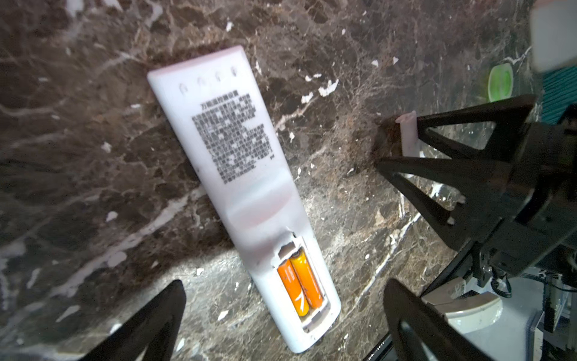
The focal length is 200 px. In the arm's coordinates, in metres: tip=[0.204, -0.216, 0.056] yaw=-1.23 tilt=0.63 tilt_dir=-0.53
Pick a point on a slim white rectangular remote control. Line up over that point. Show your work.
Slim white rectangular remote control: pixel (205, 89)
Spot straight below the gripper: (257, 263)
Offset right in the picture ≈ -0.026 m
Offset up in the picture ≈ 0.088 m
Picture right, in the arm's axes = (cos(yaw), sin(yaw)) = (cos(-1.23), sin(-1.23)) = (0.334, -0.942)
Picture up, in the arm's axes = (-sin(yaw), cos(yaw)) = (0.942, 0.334)
Move = offset right × picture right + offset up × picture up = -0.026 × (0.334, -0.942) + 0.088 × (0.942, 0.334) = (0.074, 0.054) m
New position = tip + move = (0.204, -0.216) + (0.074, 0.054) = (0.278, -0.162) m
Distance to move = √(0.074² + 0.054²) = 0.092 m
Lined up already (within 0.02 m)? 0.092 ≥ 0.02, so no
